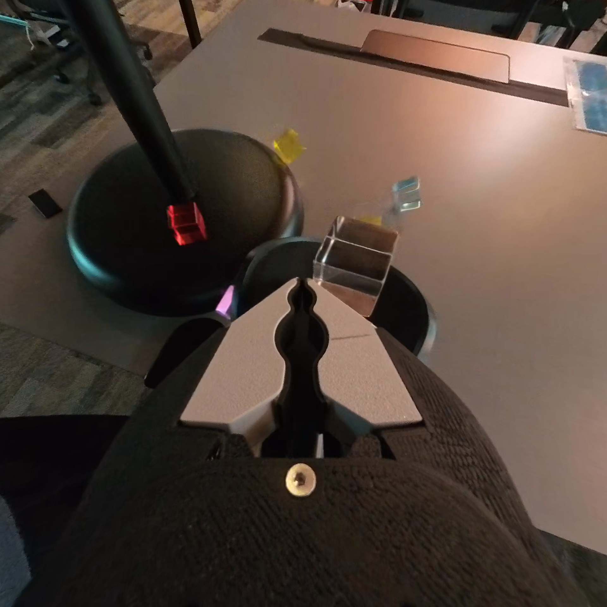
Question: Looking at this photo, would you say the spot at pixel (39,37) is nearer to the camera than the spot at pixel (583,271)?
Answer: No

Question: nearer the camera? the spot at pixel (568,280) or the spot at pixel (330,400)
Answer: The spot at pixel (330,400)

Question: Who is nearer to the camera, the spot at pixel (207,29) or the spot at pixel (194,200)?
Answer: The spot at pixel (194,200)

